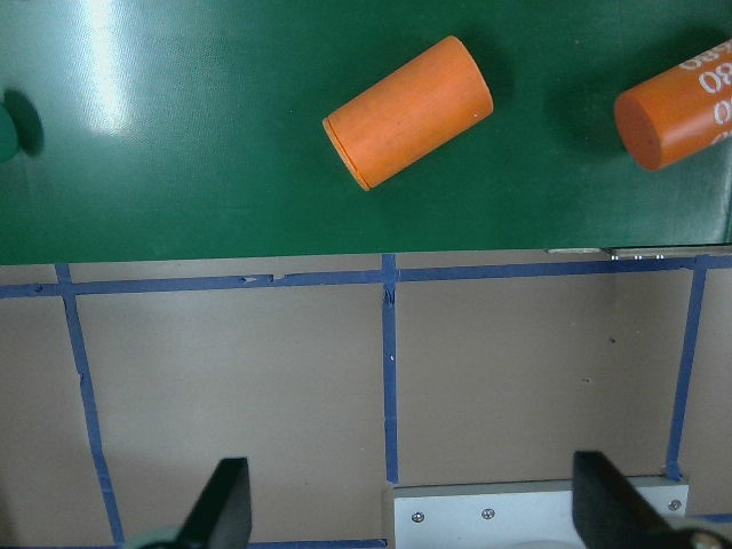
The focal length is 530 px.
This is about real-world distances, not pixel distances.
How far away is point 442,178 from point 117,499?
0.387 m

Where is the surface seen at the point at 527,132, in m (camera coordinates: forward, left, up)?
(0.312, -0.093, 0.084)

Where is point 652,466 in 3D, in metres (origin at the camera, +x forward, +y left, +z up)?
(0.451, -0.242, -0.163)

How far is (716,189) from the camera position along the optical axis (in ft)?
1.054

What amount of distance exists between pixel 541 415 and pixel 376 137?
283 millimetres

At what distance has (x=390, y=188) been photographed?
320 mm

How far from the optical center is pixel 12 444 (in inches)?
17.31

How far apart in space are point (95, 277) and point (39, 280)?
42 millimetres

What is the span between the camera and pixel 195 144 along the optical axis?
31.1 cm

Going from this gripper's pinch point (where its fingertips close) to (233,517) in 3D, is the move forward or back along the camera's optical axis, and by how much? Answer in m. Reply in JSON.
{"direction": "back", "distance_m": 0.031}

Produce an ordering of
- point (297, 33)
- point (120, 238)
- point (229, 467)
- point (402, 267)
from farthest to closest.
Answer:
point (402, 267), point (120, 238), point (297, 33), point (229, 467)

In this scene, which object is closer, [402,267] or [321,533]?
[402,267]

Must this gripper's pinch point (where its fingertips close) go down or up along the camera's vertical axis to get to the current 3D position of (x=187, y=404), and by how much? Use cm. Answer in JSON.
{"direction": "down", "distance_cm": 4.7}

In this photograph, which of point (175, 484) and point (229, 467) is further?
point (175, 484)

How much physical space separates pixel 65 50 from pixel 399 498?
40.0 centimetres

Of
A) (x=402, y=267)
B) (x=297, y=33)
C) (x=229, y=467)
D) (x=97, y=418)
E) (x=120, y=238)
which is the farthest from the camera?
(x=97, y=418)

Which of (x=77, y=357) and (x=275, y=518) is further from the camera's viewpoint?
(x=275, y=518)

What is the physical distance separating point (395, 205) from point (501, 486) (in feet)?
0.906

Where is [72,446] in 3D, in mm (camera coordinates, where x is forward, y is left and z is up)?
(441, 246, -143)

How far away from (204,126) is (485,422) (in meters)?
0.311

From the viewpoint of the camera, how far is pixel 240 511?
136mm

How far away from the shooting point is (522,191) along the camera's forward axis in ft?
1.052

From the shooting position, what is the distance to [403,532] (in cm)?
45.8

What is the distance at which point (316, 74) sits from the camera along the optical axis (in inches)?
11.89

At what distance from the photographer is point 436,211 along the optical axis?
0.323 m

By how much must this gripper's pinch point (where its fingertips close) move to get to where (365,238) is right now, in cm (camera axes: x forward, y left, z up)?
(16.6, 1.4, 8.0)

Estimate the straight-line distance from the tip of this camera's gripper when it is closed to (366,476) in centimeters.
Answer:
31.3
